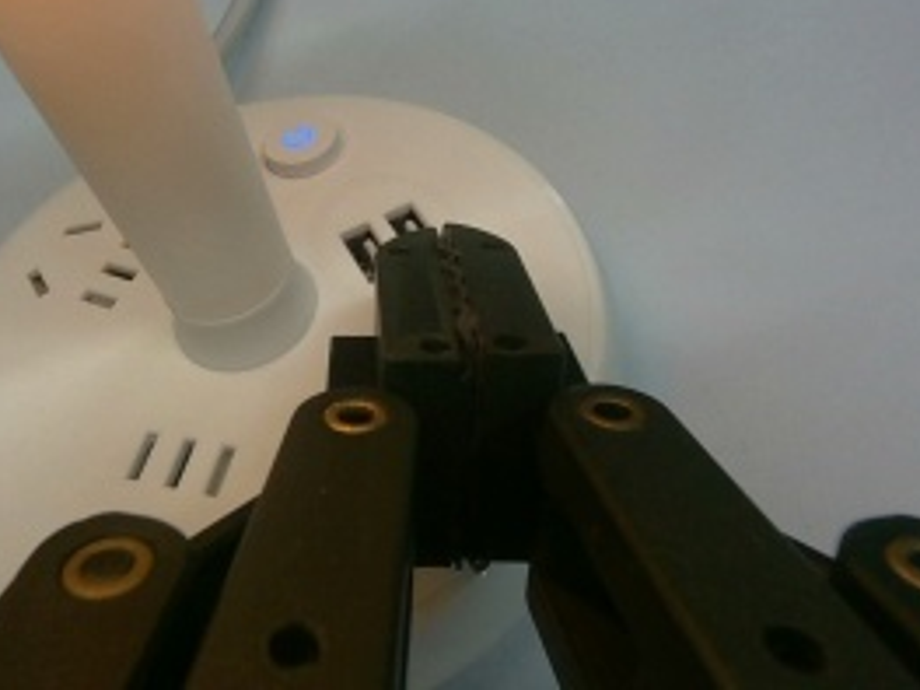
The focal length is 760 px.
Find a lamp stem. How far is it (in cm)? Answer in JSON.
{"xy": [99, 78], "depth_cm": 7.9}
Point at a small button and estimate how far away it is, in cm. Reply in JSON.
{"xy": [302, 141], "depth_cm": 14.6}
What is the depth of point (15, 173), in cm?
21.2
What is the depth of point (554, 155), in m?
0.18
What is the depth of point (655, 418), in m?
0.07
